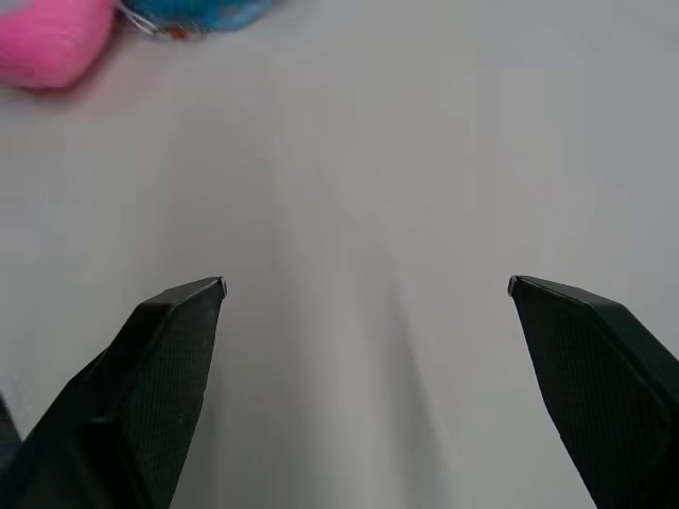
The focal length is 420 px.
Input: Tell me how far into the scene the point at <278, 277> sits, measured from the camera.
Output: About 0.185 m
Input: What's the camera's distance to the point at <420, 389>?
Output: About 0.163 m
Input: is the point at <654, 345> further away than 0.09 m from cam
Return a boolean.
Output: False
